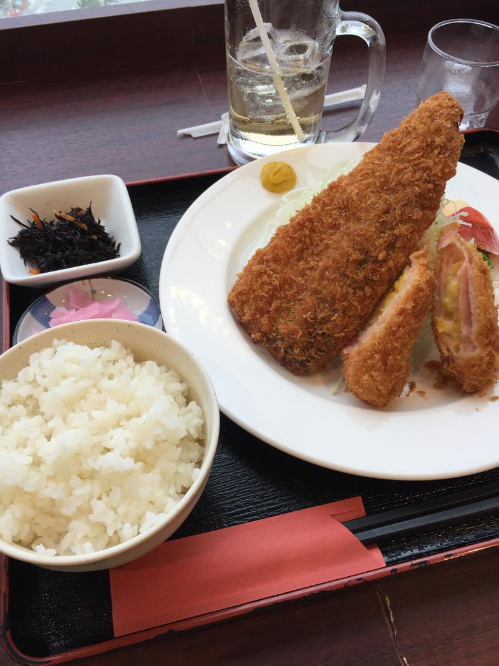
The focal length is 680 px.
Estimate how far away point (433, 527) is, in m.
0.371
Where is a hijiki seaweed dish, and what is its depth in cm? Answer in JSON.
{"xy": [63, 240], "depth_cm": 47.5}
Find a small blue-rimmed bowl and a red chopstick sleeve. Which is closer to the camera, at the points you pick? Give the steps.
Small blue-rimmed bowl: pixel (95, 292), depth ≈ 46.1 cm
Red chopstick sleeve: pixel (239, 567), depth ≈ 35.6 cm
Comparison: 35.6 < 46.1
Closer to the camera: red chopstick sleeve
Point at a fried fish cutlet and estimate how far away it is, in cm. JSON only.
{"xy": [349, 242], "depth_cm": 42.6}
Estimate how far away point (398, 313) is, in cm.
39.9
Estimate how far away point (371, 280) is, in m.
0.425
